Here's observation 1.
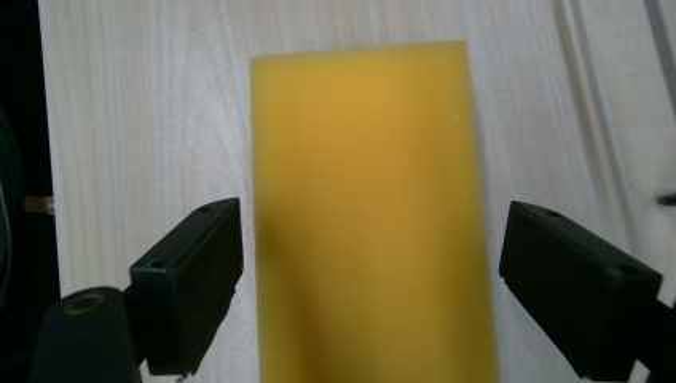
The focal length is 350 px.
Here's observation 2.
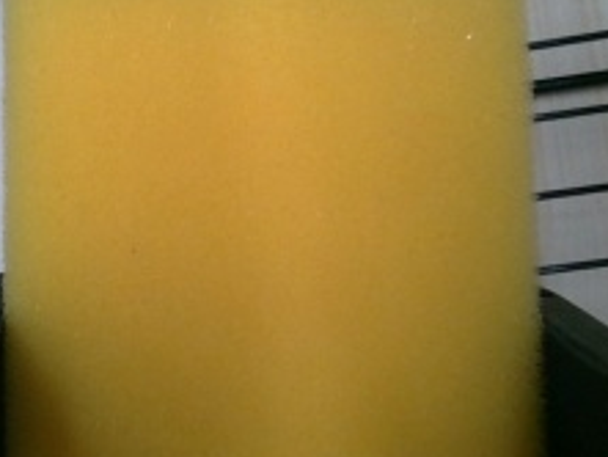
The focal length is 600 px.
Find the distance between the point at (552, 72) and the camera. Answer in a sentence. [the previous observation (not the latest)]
The point at (552, 72) sits 13.9 cm from the camera.
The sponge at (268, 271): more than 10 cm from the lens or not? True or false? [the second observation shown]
False
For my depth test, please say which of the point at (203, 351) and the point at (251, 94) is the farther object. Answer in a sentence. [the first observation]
Looking at the point at (203, 351) and the point at (251, 94), the one further back is the point at (251, 94).
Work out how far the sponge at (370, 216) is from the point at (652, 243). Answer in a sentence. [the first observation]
The Euclidean distance from the sponge at (370, 216) to the point at (652, 243) measures 11.8 cm.
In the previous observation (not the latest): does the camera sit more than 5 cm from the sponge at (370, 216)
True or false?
True
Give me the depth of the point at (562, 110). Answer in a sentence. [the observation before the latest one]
Seen from the camera, the point at (562, 110) lies at a depth of 13.7 cm.
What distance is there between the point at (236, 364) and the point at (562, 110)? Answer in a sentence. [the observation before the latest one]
The distance separating the point at (236, 364) and the point at (562, 110) is roughly 16.3 cm.
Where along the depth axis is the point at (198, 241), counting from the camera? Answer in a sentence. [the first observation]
The point at (198, 241) lies at roughly 7.4 cm from the camera.
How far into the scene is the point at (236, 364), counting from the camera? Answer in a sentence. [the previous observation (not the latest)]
In camera coordinates, the point at (236, 364) has a depth of 13.5 cm.
